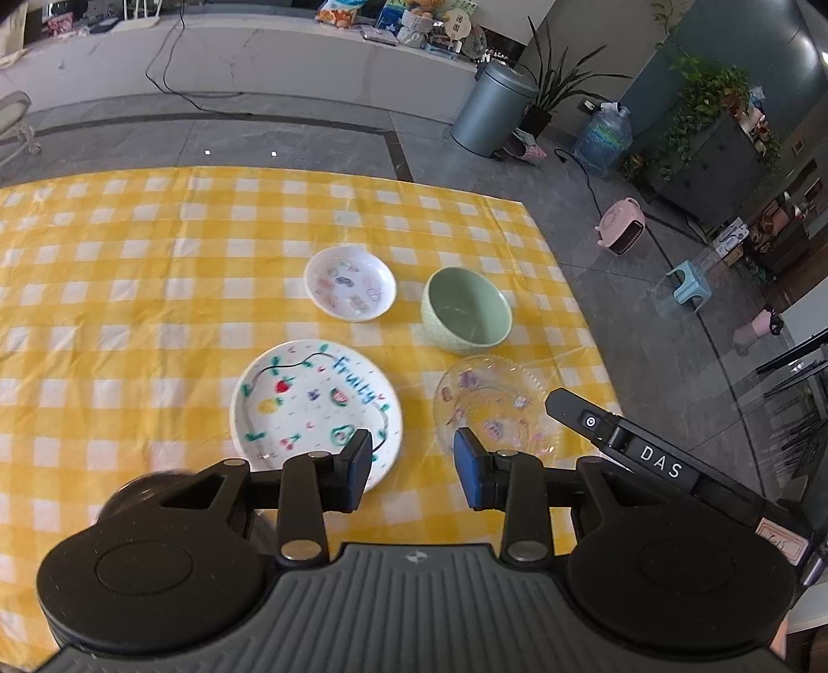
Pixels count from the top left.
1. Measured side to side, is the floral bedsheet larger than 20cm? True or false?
Not in view
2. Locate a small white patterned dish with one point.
(350, 282)
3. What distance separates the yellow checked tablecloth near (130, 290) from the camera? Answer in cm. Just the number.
30.5
